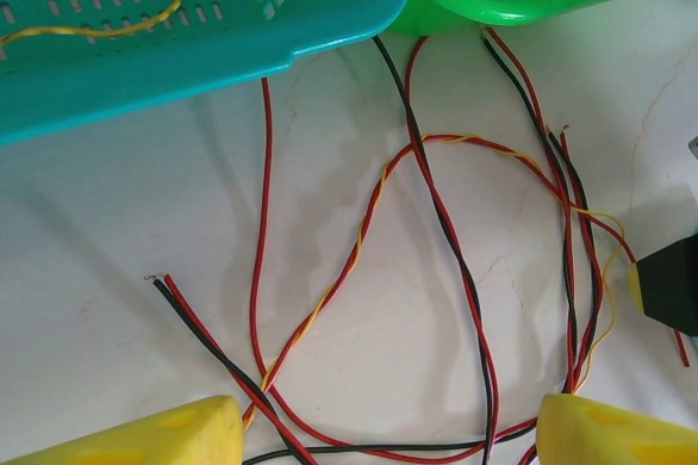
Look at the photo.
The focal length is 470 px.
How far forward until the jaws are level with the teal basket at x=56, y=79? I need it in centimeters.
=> 6.3
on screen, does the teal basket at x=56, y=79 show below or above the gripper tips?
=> above
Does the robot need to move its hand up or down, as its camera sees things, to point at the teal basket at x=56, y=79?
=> up
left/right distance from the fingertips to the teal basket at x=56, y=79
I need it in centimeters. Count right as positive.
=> -9.1
